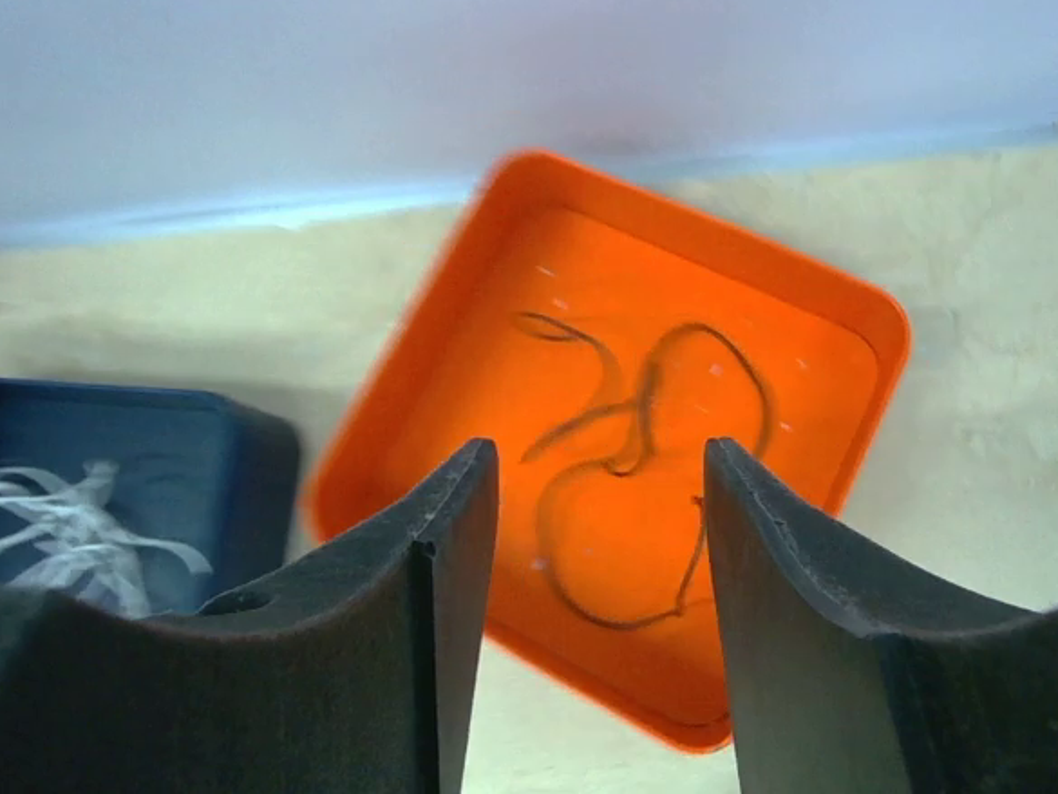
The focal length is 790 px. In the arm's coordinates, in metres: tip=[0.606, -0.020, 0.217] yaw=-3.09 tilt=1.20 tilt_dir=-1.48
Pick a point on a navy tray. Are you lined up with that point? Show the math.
Navy tray: at (201, 451)
Going straight down, the gripper lands at: (651, 545)
Gap right in the image ≈ -0.210 m
Gap up in the image ≈ 0.044 m
Image right, in the arm's axes = (cos(yaw), sin(yaw)) = (cos(-3.09), sin(-3.09)) = (-0.999, -0.052)
Image up, in the arm's axes = (-sin(yaw), cos(yaw)) = (0.052, -0.999)
Move = gap right * image right + gap up * image up = -0.210 * (-0.999, -0.052) + 0.044 * (0.052, -0.999) = (0.212, -0.033) m
New position = tip + move = (0.606, -0.020) + (0.212, -0.033) = (0.818, -0.053) m
Distance to move = sqrt(0.212^2 + (-0.033)^2) = 0.215 m
Lined up (within 0.02 m)? 0.215 >= 0.02, so no
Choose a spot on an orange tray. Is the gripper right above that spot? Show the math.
Orange tray: at (579, 250)
Going straight down, the gripper lands at: (651, 545)
Gap right in the image ≈ -0.032 m
Gap up in the image ≈ 0.136 m
Image right, in the arm's axes = (cos(yaw), sin(yaw)) = (cos(-3.09), sin(-3.09)) = (-0.999, -0.052)
Image up, in the arm's axes = (-sin(yaw), cos(yaw)) = (0.052, -0.999)
Move = gap right * image right + gap up * image up = -0.032 * (-0.999, -0.052) + 0.136 * (0.052, -0.999) = (0.039, -0.134) m
New position = tip + move = (0.606, -0.020) + (0.039, -0.134) = (0.645, -0.154) m
Distance to move = sqrt(0.039^2 + (-0.134)^2) = 0.140 m
Lined up (within 0.02 m)? 0.140 >= 0.02, so no
